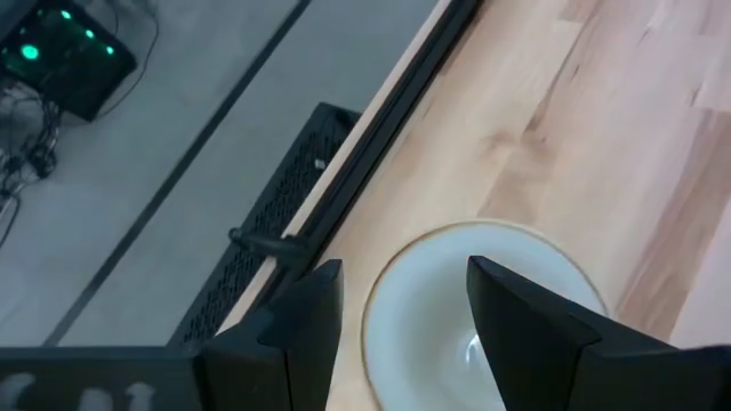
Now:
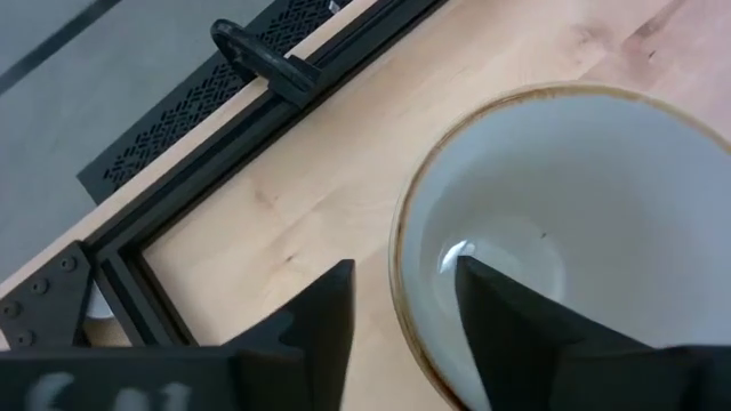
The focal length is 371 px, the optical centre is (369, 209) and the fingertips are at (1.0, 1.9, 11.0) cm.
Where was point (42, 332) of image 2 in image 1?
out of view
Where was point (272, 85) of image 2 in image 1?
[279, 260]
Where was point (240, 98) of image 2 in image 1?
[261, 275]
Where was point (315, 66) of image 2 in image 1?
[305, 236]
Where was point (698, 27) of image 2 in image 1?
[568, 110]
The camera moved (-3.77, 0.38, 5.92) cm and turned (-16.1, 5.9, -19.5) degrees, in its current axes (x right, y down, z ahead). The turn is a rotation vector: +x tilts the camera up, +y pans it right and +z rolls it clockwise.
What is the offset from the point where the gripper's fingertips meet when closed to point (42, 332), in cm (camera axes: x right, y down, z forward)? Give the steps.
Match in image 1: out of view, so can't triangulate
Depth ≈ 20.5 cm
Right of the camera ≈ -18.3 cm
Down from the camera ≈ 6.9 cm
Offset = (right, down, depth) - fingertips = (-18.3, 6.9, 20.5) - (1.0, 1.9, 11.0) = (-19.3, 5.0, 9.5) cm
Is that point where the fingertips would close? no
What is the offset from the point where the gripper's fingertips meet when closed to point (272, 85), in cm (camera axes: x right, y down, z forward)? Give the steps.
Match in image 1: (279, 260)
Lens distortion: small
Corrected for the turn = (279, 260) rotated by (16.1, -5.9, 19.5) degrees = (242, 116)
Parallax in y = 116 - 85 = 31 px
Pixels from centre = 116 - 209 = -93 px
Depth = (focal length · move down - pixels from centre · move ahead) / parallax = (371 · 0.38 - (-93) · 5.92) / 31 = (140.98 - (-550.56)) / 31 = 691.54 / 31 = 22.3 cm
Right of the camera = (x - centre x) · depth / focal length = (272 - 369) · 22.3 / 371 = -5.8 cm
Down from the camera = (y - centre y) · depth / focal length = (85 - 209) · 22.3 / 371 = -7.5 cm
Offset = (right, down, depth) - fingertips = (-5.8, -7.5, 22.3) - (1.0, 1.9, 11.0) = (-6.8, -9.4, 11.3) cm
Is that point where the fingertips would close? no
